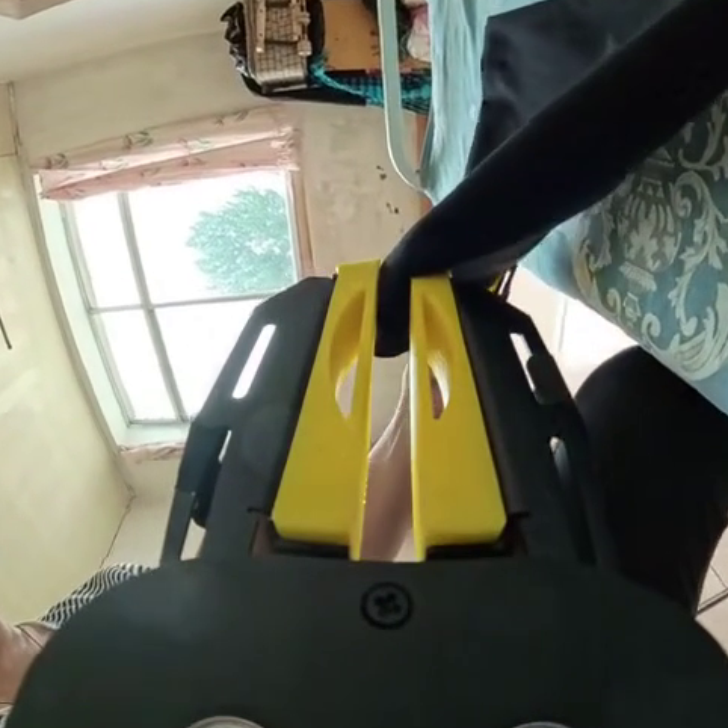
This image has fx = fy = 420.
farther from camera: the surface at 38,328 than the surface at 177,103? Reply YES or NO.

YES

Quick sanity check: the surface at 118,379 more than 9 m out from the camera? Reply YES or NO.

NO

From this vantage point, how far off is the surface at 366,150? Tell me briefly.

Maybe 3.15 m.

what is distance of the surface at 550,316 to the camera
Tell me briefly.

It's about 1.80 m away.

